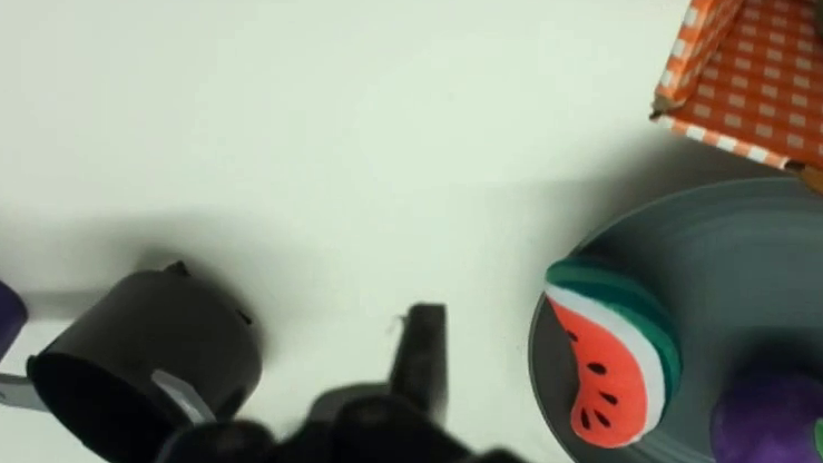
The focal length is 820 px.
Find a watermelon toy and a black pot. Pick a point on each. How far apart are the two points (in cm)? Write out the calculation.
Watermelon toy: at (613, 372), depth ≈ 38.2 cm
Black pot: at (190, 326), depth ≈ 48.2 cm
Difference across the image ≈ 23.6 cm
Depth difference = 48.2 − 38.2 = 10.0 cm
Straight-line distance = √(difference across the image² + depth difference²) = √(23.6² + 10.0²) = 25.6 cm
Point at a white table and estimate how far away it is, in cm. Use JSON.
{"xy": [324, 105], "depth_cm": 41.5}
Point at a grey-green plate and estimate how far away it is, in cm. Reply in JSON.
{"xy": [768, 271], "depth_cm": 39.5}
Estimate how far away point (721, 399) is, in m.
0.409
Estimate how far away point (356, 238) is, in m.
0.461
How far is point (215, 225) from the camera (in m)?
0.484
